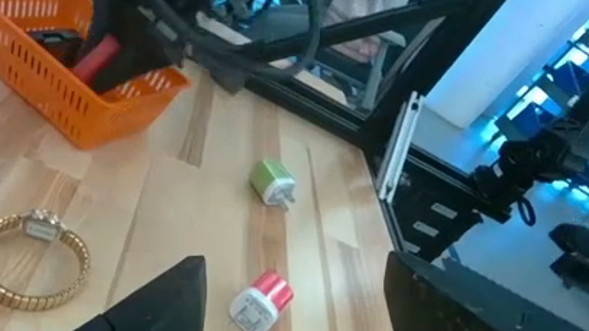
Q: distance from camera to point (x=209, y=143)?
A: Approximately 471 millimetres.
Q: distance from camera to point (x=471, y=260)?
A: Approximately 2723 millimetres.
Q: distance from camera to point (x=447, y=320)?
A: Approximately 79 millimetres.
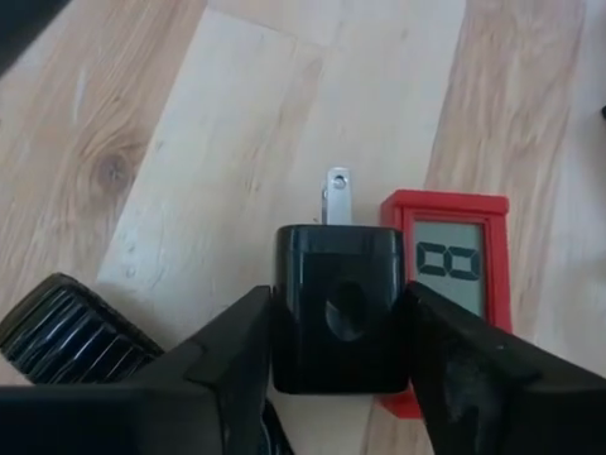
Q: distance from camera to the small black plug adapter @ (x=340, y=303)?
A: Approximately 93 millimetres.
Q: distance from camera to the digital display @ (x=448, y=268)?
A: Approximately 116 millimetres.
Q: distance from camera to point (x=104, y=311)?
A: Approximately 94 millimetres.
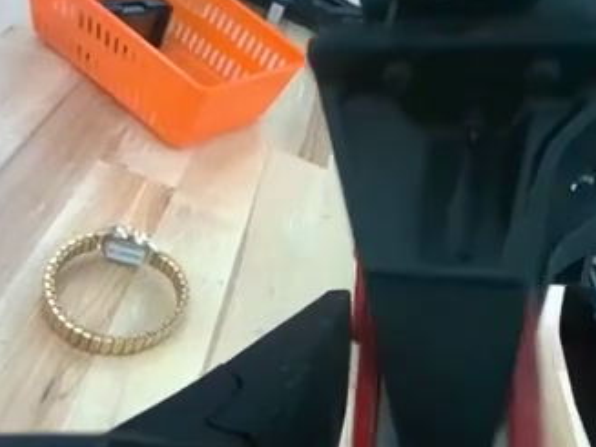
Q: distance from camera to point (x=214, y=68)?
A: Approximately 444 millimetres.
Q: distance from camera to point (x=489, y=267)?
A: Approximately 97 millimetres.
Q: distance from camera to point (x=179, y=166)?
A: Approximately 375 millimetres.
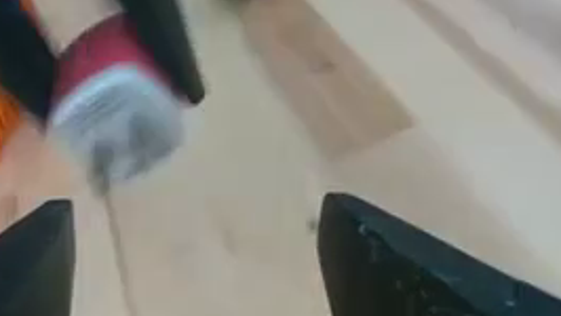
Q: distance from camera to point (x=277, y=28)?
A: Approximately 363 millimetres.
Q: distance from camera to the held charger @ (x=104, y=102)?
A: Approximately 157 millimetres.
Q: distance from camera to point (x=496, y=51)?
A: Approximately 305 millimetres.
